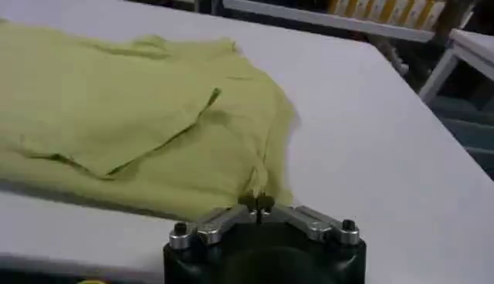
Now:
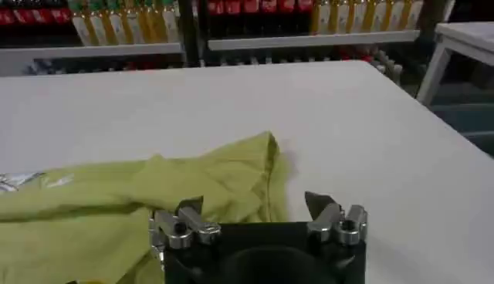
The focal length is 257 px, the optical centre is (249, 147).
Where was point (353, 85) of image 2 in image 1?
[359, 64]
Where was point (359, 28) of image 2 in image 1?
[376, 18]
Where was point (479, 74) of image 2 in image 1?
[478, 93]
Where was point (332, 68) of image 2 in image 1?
[343, 46]
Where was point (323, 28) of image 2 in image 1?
[341, 9]
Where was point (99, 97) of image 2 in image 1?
[105, 22]
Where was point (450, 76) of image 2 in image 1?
[451, 89]
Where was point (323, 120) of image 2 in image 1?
[324, 88]
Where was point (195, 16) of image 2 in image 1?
out of view
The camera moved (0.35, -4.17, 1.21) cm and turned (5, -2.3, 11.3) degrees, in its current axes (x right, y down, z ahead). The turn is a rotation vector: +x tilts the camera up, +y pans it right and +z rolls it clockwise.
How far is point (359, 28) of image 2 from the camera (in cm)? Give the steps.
In image 1: (376, 18)
Lens distortion: small
Corrected for the turn = (376, 18) rotated by (-5, 2.3, -11.3) degrees = (358, 20)
Disparity in y = 20 − 28 = -8 px, too small to triangulate
Depth ≈ 106.5 cm
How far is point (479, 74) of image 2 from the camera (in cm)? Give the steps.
In image 1: (478, 93)
Lens distortion: small
Corrected for the turn = (478, 93) rotated by (-5, 2.3, -11.3) degrees = (478, 69)
Disparity in y = 69 − 74 = -5 px, too small to triangulate
Depth ≈ 194.2 cm
